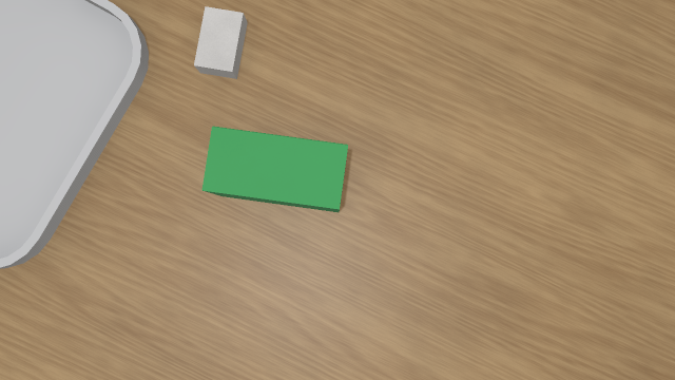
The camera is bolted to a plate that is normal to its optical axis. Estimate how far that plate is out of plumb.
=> roughly 86°
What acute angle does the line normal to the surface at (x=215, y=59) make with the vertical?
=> roughly 0°
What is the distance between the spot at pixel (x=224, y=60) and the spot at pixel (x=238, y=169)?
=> roughly 3 in
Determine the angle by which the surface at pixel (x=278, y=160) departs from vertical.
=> roughly 90°
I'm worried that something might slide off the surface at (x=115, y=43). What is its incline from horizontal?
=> roughly 0°
